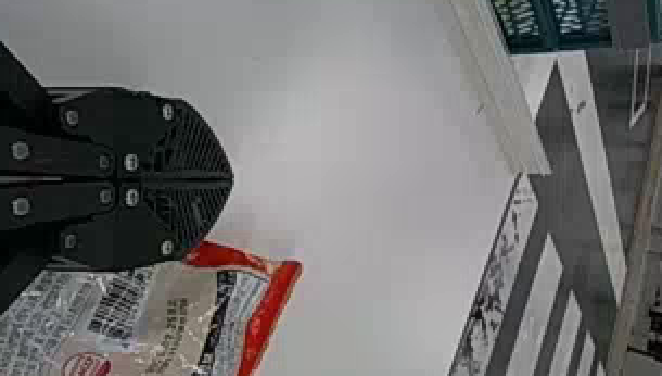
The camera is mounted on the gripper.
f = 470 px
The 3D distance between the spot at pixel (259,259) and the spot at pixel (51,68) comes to 136 mm.
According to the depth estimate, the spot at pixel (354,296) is 359 mm from the camera.
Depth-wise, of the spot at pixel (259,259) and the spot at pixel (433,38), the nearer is the spot at pixel (259,259).
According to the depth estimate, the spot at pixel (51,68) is 197 mm from the camera.
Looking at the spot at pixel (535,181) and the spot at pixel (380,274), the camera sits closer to the spot at pixel (380,274).
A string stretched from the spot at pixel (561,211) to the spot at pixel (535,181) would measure 649 mm.
